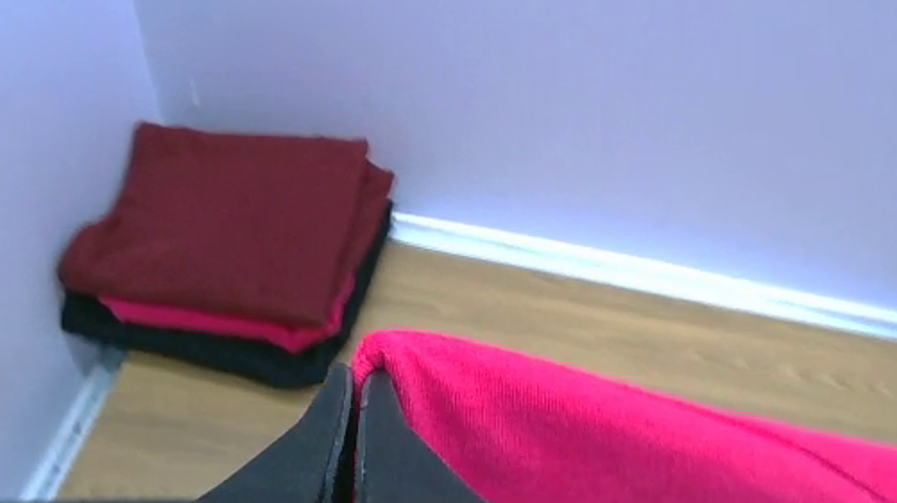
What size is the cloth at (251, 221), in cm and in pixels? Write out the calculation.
Physical size ≈ 22.4 cm
Opposite edges: (117, 202), (370, 239)
Size in the image = √((370 − 117)² + (239 − 202)²) = 256 px
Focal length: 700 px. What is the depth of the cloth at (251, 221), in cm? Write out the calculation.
Distance from the camera = focal length × physical size ÷ size in the image = 700 × 22.4 ÷ 256 = 61.2 cm
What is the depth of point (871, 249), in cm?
65.4
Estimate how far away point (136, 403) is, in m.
0.594
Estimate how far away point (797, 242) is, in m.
0.664
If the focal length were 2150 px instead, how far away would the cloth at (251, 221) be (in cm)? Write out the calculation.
Distance from the camera = focal length × physical size ÷ size in the image = 2150 × 22.4 ÷ 256 = 188.1 cm
